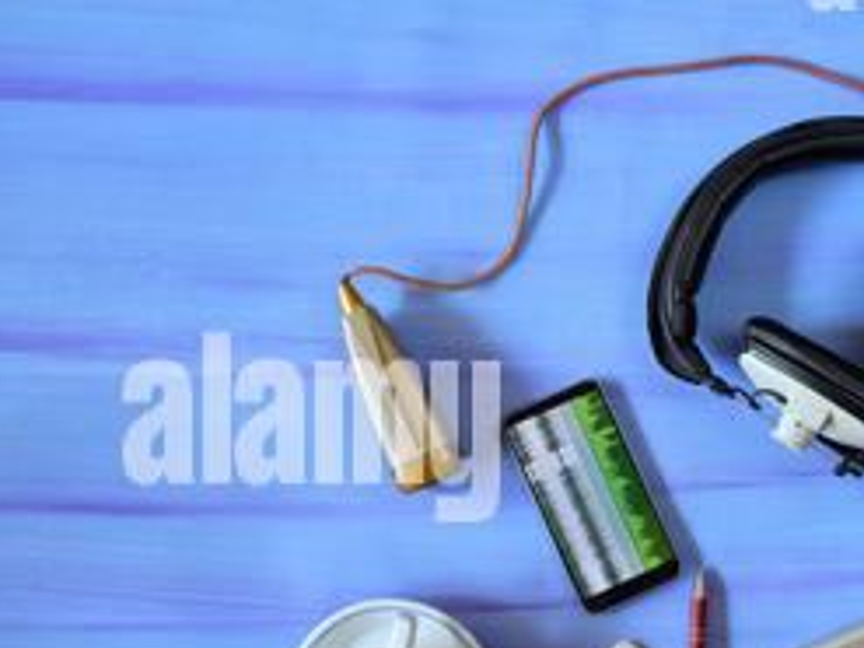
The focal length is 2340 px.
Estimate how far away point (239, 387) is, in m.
1.61
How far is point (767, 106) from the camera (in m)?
1.61
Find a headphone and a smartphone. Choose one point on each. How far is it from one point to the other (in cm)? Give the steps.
Headphone: pixel (799, 359), depth ≈ 153.5 cm
Smartphone: pixel (592, 495), depth ≈ 159.3 cm
Difference in the image plane ≈ 15.7 cm
Depth difference = 159.3 - 153.5 = 5.8 cm
Straight-line distance = √(difference in the image plane² + depth difference²) = √(15.7² + 5.8²) = 16.7 cm
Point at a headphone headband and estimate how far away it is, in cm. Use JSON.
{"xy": [739, 183], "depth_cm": 157.5}
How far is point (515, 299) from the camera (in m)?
1.61
